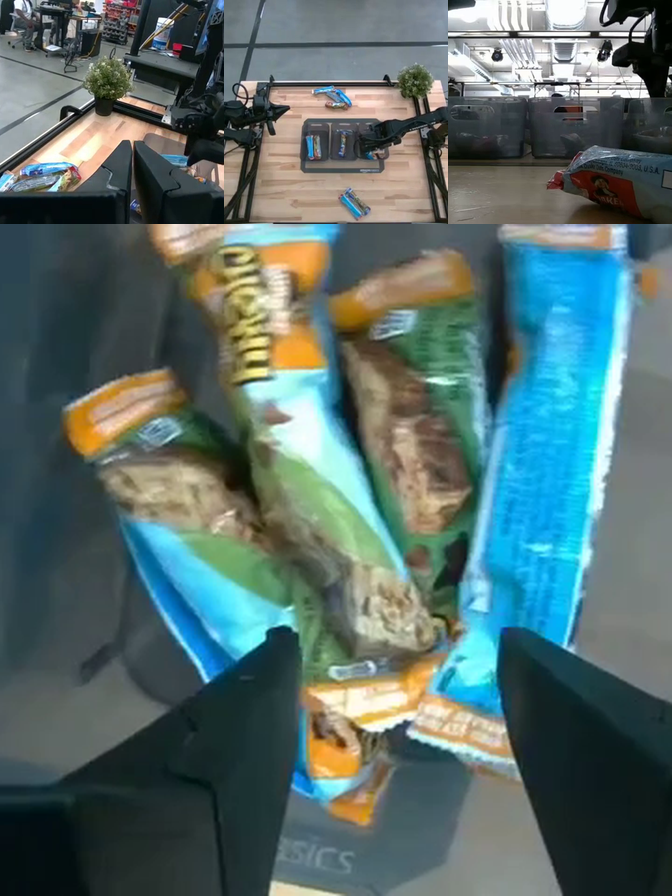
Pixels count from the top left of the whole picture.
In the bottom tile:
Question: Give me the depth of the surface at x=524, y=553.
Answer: 14.0 cm

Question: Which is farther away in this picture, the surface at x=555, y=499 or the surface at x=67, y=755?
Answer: The surface at x=67, y=755

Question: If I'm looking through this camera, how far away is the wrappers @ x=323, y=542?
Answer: 14.1 cm

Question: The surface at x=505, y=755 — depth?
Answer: 15.0 cm

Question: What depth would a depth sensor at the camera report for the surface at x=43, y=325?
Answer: 16.2 cm

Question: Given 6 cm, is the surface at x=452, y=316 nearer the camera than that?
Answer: No

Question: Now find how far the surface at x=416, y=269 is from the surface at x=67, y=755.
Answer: 18.0 cm

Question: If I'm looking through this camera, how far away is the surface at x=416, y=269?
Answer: 13.7 cm

